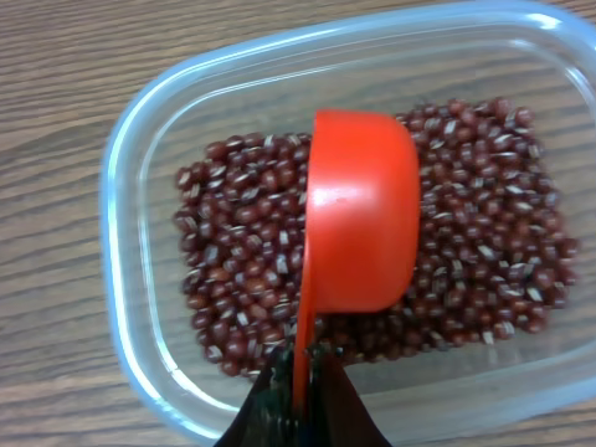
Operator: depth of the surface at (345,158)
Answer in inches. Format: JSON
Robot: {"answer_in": 3.8}
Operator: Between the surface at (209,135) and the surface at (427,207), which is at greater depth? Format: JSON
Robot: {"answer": "surface at (209,135)"}
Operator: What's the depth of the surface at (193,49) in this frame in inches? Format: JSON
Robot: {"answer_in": 8.1}
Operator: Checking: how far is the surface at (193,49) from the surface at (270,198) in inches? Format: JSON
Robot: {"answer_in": 4.2}
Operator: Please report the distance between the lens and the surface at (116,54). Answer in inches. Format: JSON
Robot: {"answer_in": 8.3}
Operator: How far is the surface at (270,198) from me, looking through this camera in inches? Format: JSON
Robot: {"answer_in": 5.9}
